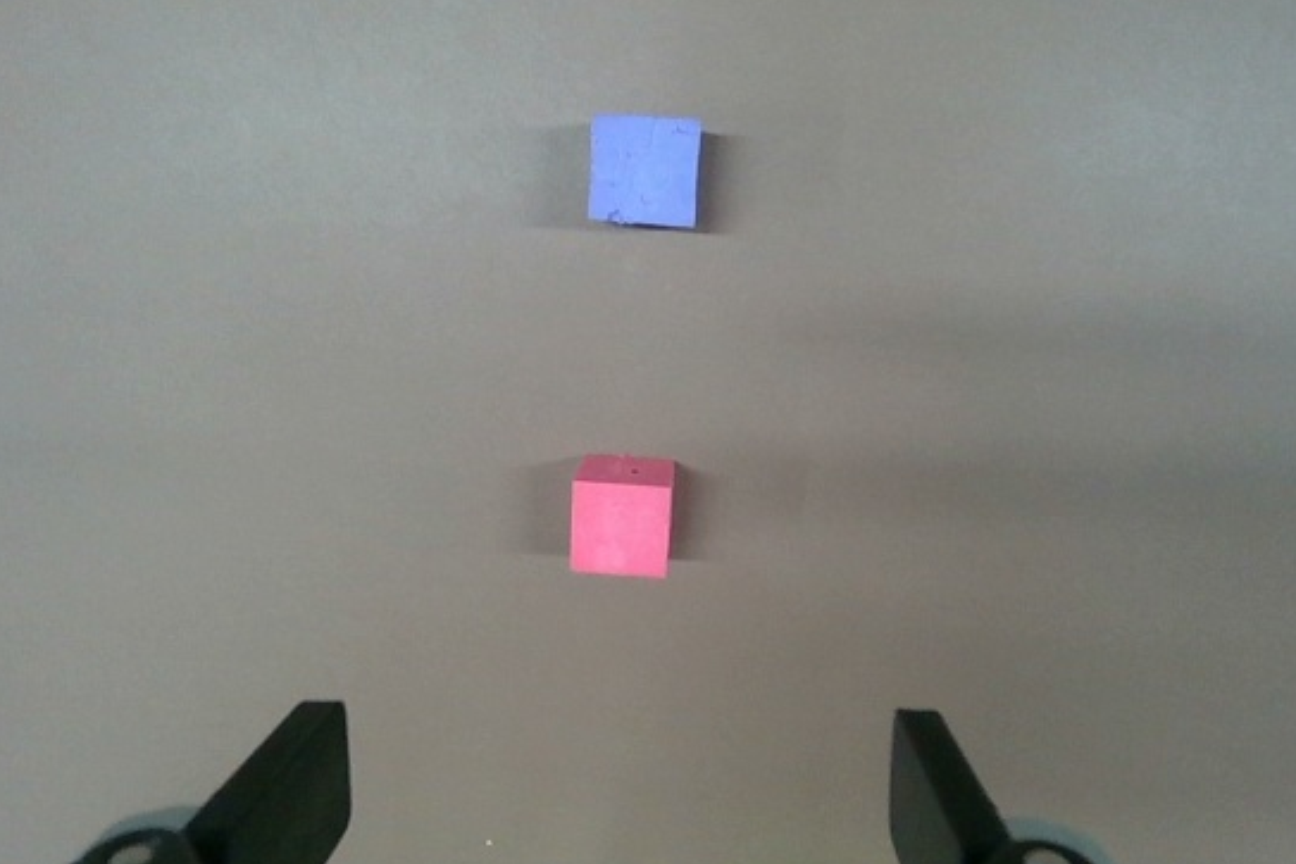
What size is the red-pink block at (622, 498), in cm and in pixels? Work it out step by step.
Real size ≈ 7.6 cm
Edges: (617, 575), (625, 456)
Size in the image = √((625 - 617)² + (575 - 456)²) = 119 px
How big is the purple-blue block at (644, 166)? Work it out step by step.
Real size ≈ 6.0 cm
Edges: (641, 226), (647, 116)
Size in the image = √((647 - 641)² + (226 - 116)²) = 110 px
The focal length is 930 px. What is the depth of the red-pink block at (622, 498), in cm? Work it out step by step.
Depth = focal length × real size / size in the image = 930 × 7.6 / 119 = 59.4 cm
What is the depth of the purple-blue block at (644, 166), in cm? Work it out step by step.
Depth = focal length × real size / size in the image = 930 × 6.0 / 110 = 50.7 cm
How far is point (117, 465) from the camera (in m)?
0.624
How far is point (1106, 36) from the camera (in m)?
0.552
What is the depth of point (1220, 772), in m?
0.655
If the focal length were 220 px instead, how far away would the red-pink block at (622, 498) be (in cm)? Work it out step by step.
Depth = focal length × real size / size in the image = 220 × 7.6 / 119 = 14.1 cm
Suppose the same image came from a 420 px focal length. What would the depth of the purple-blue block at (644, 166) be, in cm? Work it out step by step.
Depth = focal length × real size / size in the image = 420 × 6.0 / 110 = 22.9 cm
